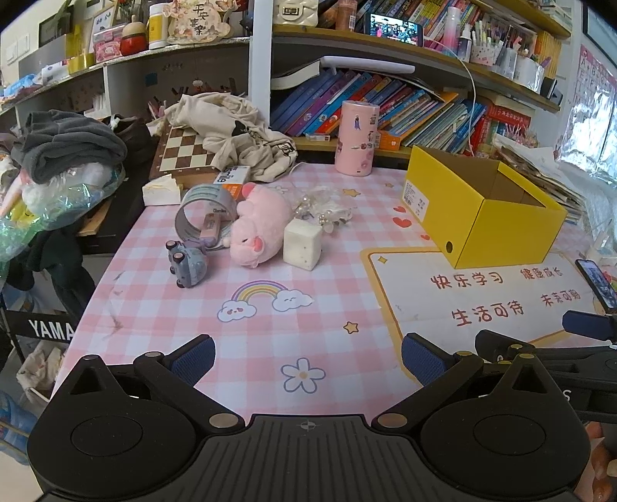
Lengthwise, the pink plush at (255, 239) comes in at around four inches.
Width-wise, the pink plush at (255, 239) comes in at two inches.
The pink plush at (255, 239) and the white block at (303, 236) sit about two inches from each other.
The true width of the white block at (303, 236) is two inches.
The white block at (303, 236) appears at a camera distance of thirteen inches.
The tape roll at (219, 199) and the yellow box at (485, 215) are fourteen inches apart.
